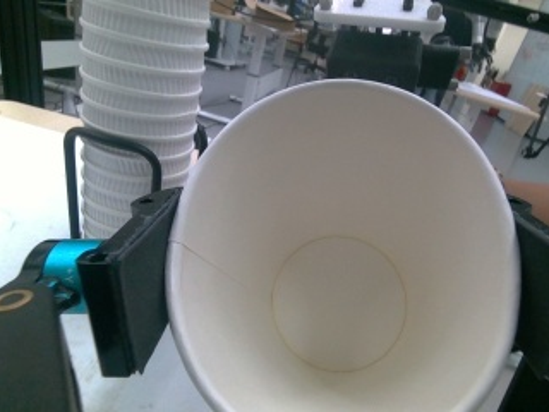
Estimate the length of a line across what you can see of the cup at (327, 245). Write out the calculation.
True size ~ 7.6 cm
Edges: (170, 245), (515, 245)
Size in pixels = 515 - 170 = 345 px
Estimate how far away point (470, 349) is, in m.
0.08
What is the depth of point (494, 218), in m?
0.08
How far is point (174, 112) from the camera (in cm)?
24.3
